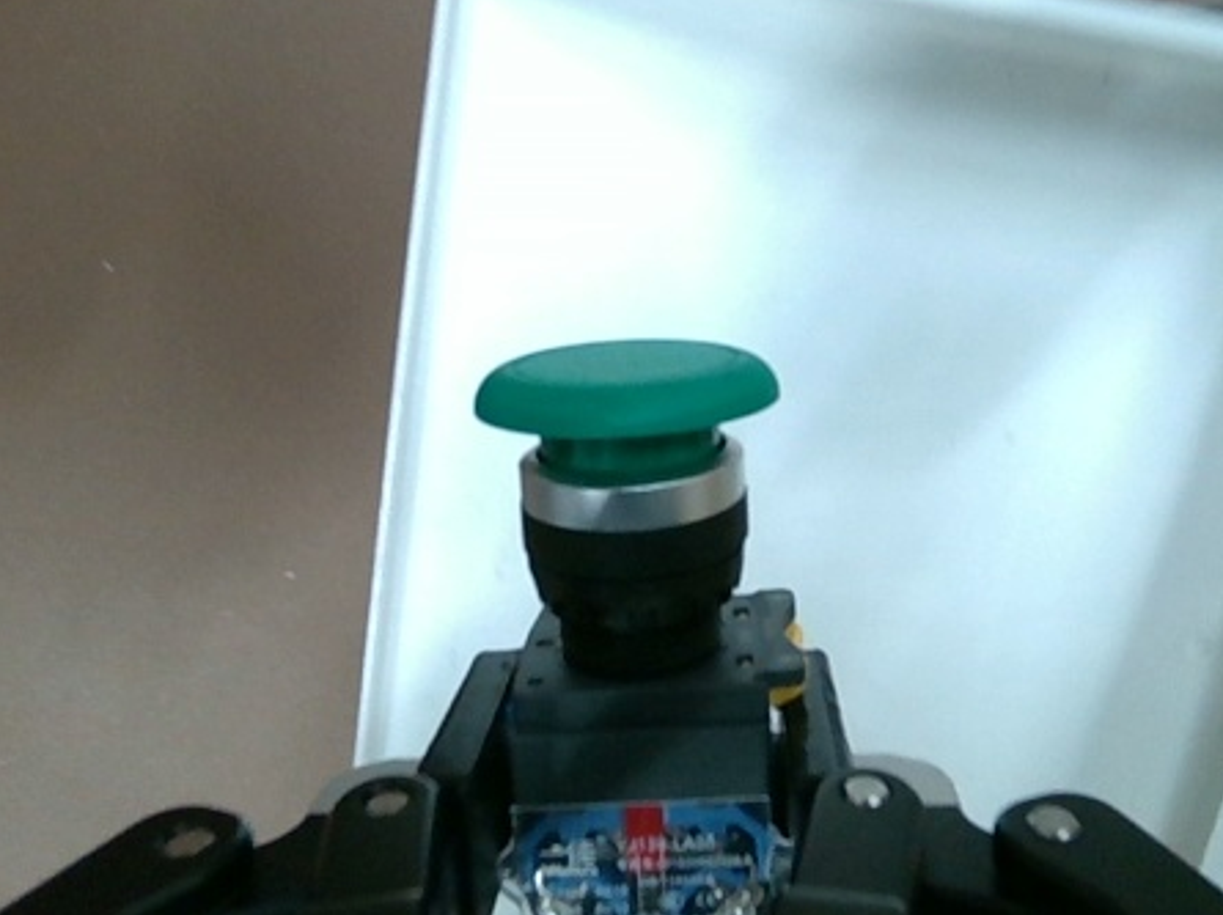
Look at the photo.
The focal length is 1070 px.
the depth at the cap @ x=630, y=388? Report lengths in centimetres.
Roughly 13 cm
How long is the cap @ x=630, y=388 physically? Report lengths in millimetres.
Roughly 35 mm
